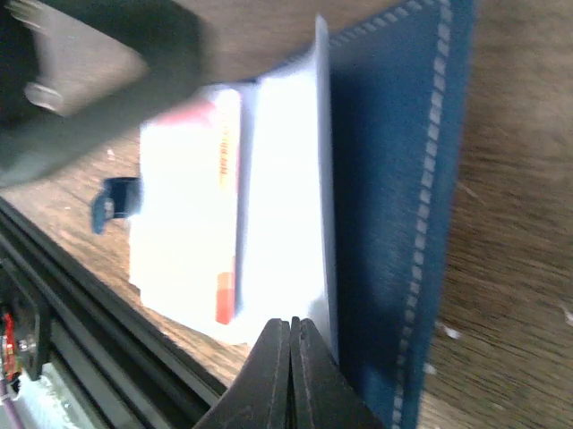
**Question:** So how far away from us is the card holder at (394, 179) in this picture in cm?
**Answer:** Approximately 10.0 cm.

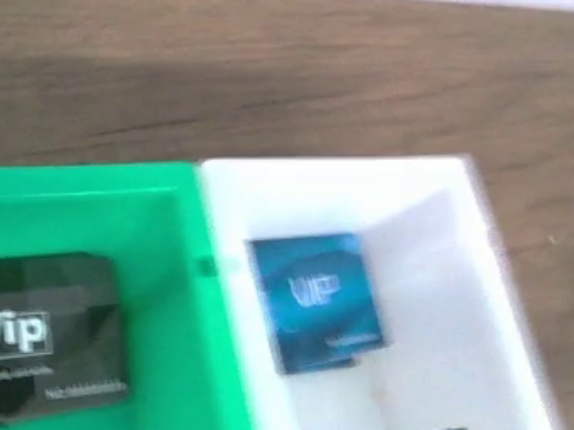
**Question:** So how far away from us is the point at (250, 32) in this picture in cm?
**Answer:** Approximately 35.4 cm.

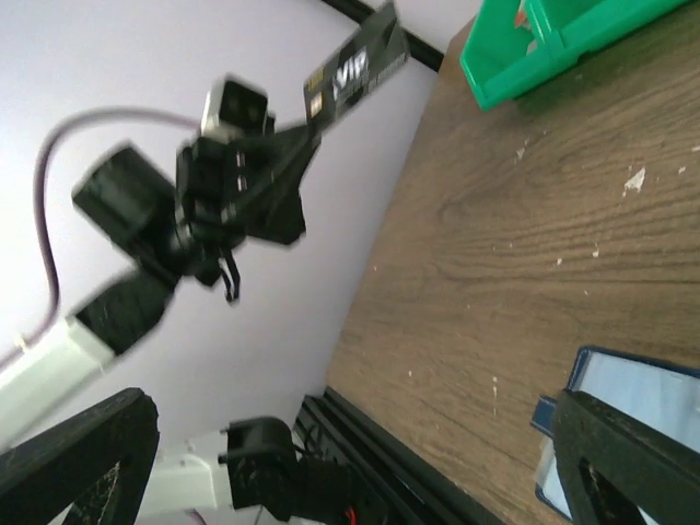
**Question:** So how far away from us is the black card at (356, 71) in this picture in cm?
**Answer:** Approximately 25.5 cm.

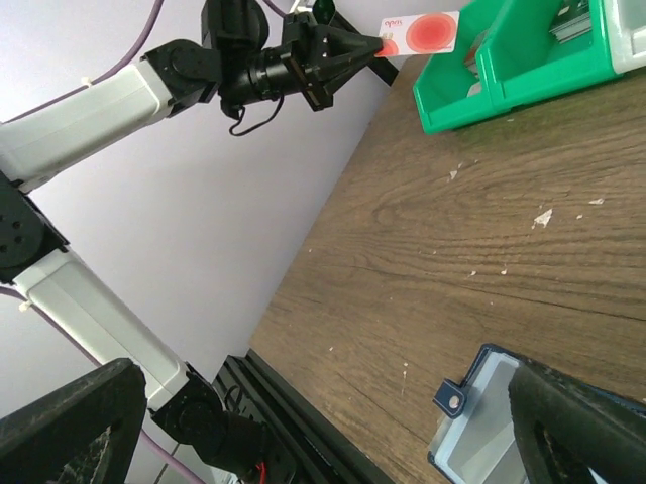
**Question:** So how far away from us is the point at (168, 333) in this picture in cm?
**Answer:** Approximately 73.3 cm.

